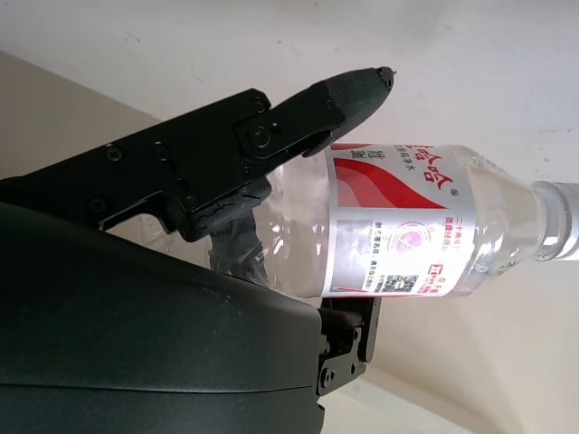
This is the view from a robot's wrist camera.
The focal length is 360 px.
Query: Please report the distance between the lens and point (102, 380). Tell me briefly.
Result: Point (102, 380) lies at roughly 5.1 centimeters from the camera.
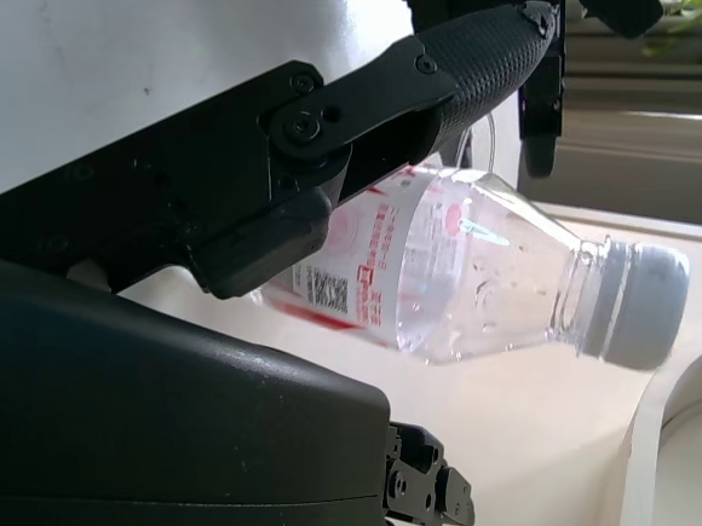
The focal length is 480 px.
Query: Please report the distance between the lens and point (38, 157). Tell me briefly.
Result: Point (38, 157) lies at roughly 14.4 centimeters from the camera.
